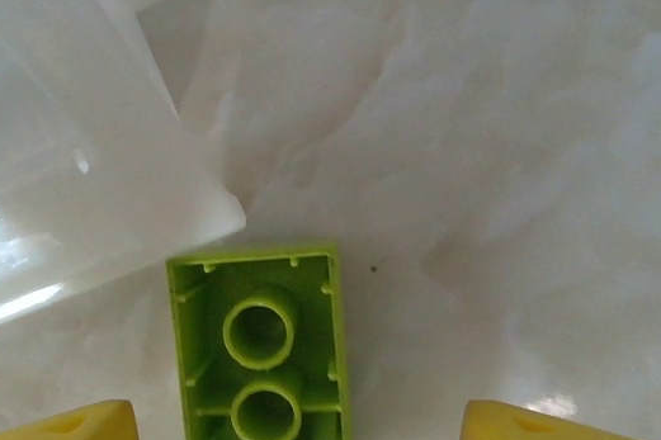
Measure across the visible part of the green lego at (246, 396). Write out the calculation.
Actual size: about 3.1 cm
Opposite edges: (183, 402), (347, 389)
Size in pixels = sqrt((347 - 183)^2 + (402 - 389)^2) = 165 px
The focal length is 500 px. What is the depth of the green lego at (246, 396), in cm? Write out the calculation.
Depth = focal length * actual size / size in pixels = 500 * 3.1 / 165 = 9.4 cm
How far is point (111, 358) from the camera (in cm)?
12.0
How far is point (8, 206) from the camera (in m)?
0.074
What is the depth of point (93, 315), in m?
0.119
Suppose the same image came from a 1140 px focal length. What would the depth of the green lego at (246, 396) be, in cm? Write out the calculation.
Depth = focal length * actual size / size in pixels = 1140 * 3.1 / 165 = 21.4 cm
